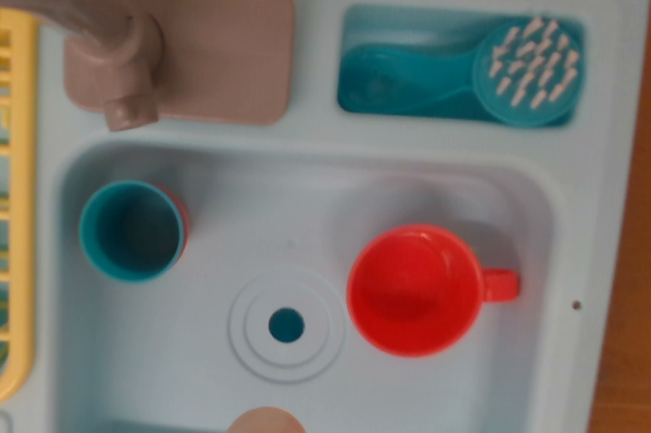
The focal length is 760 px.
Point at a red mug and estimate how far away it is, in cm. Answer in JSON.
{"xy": [418, 284], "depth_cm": 36.8}
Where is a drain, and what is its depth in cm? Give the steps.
Position in the image: (288, 314)
Edges: (229, 326), (343, 326)
Apparent size = 343 − 229 = 114 px
Actual size ≈ 5.7 cm
Distance from the camera = focal length × actual size ÷ apparent size = 760 × 5.7 ÷ 114 = 38.0 cm
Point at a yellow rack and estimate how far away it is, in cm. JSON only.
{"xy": [6, 30], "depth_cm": 29.1}
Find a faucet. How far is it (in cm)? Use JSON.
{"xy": [118, 39], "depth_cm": 23.4}
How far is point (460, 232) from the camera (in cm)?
36.7
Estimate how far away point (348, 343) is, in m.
0.38
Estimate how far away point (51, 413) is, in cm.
33.1
